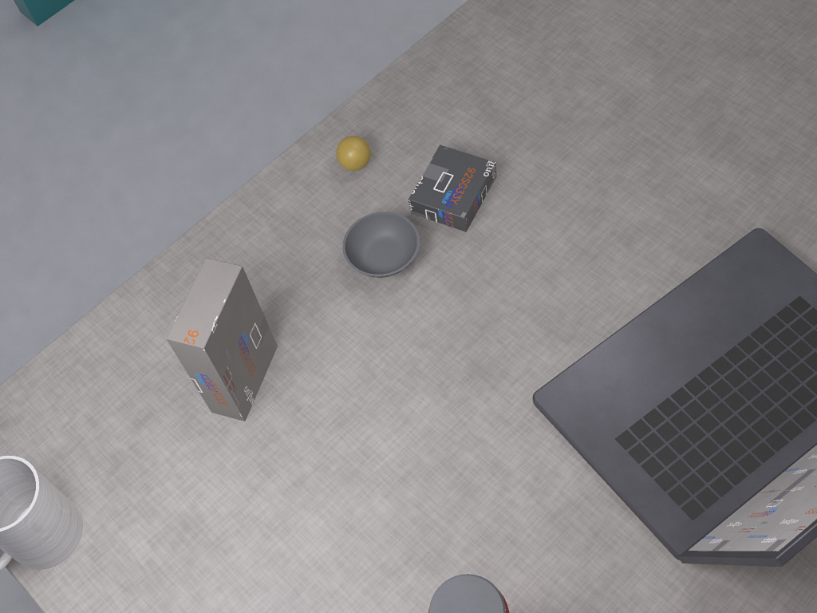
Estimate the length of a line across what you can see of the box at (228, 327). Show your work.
Real size ≈ 13.2 cm
Opposite edges: (200, 393), (248, 281)
Size in pixels = √((248 − 200)² + (393 − 281)²) = 122 px
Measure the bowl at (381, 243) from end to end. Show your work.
Real size ≈ 8.4 cm
Opposite edges: (356, 269), (406, 218)
Size in pixels = √((406 − 356)² + (269 − 218)²) = 71 px
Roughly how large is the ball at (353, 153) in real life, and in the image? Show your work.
Real size ≈ 4.1 cm
Opposite edges: (353, 136), (353, 170)
Size in pixels = 170 − 136 = 34 px
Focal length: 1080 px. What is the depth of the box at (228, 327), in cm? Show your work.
Distance from the camera = focal length × real size ÷ size in pixels = 1080 × 13.2 ÷ 122 = 116.9 cm
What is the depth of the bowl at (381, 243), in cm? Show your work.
Distance from the camera = focal length × real size ÷ size in pixels = 1080 × 8.4 ÷ 71 = 127.8 cm
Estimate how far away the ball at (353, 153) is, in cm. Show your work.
Distance from the camera = focal length × real size ÷ size in pixels = 1080 × 4.1 ÷ 34 = 130.2 cm
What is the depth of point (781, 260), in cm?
119.1
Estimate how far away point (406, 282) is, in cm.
124.3
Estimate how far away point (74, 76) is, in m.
2.436
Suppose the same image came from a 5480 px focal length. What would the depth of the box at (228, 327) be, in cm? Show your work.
Distance from the camera = focal length × real size ÷ size in pixels = 5480 × 13.2 ÷ 122 = 592.9 cm
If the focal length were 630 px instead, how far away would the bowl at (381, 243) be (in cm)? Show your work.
Distance from the camera = focal length × real size ÷ size in pixels = 630 × 8.4 ÷ 71 = 74.5 cm
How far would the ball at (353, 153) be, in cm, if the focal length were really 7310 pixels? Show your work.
Distance from the camera = focal length × real size ÷ size in pixels = 7310 × 4.1 ÷ 34 = 881.5 cm
